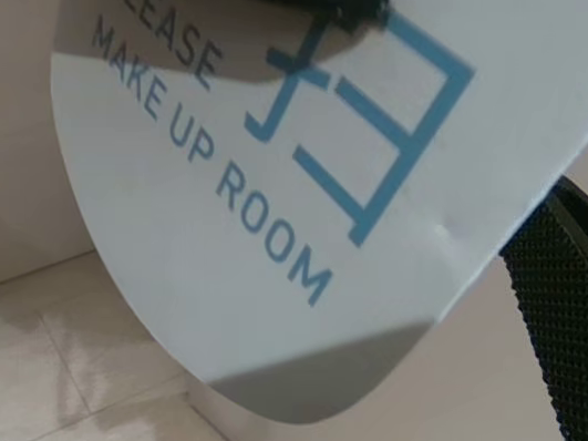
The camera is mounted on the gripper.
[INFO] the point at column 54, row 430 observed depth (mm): 914
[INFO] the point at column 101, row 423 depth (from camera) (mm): 930
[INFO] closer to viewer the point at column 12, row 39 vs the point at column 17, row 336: point at column 12, row 39
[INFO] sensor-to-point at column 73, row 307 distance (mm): 1045
